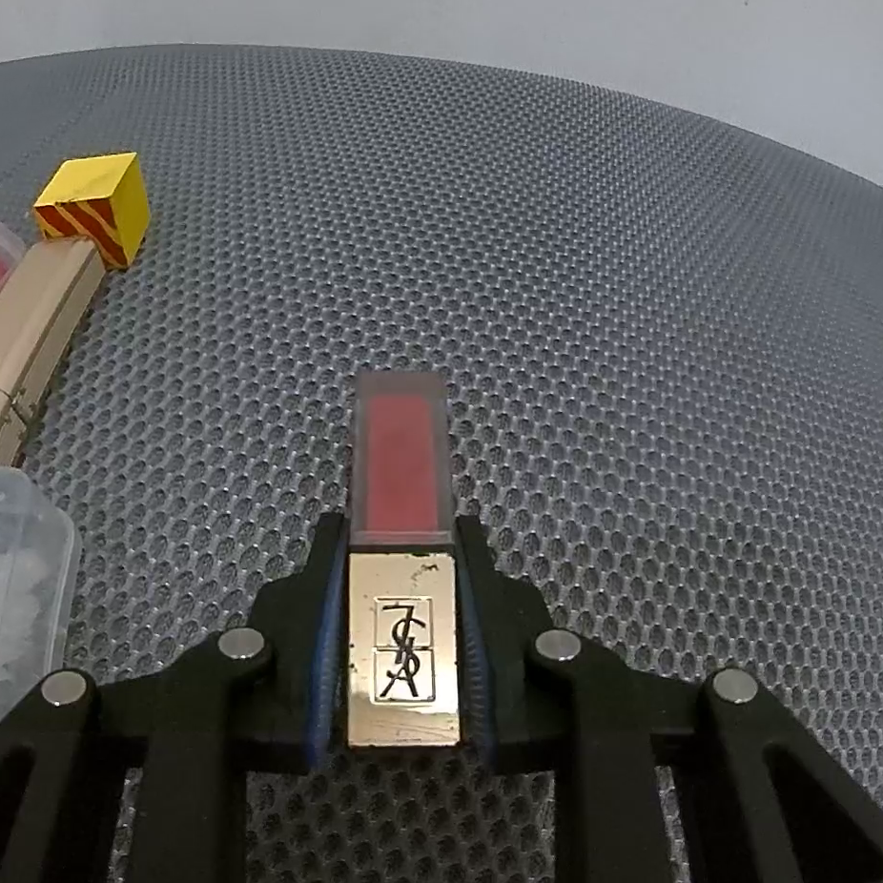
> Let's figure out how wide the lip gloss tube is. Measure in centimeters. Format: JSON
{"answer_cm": 2.0}
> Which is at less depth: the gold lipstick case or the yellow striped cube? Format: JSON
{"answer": "gold lipstick case"}
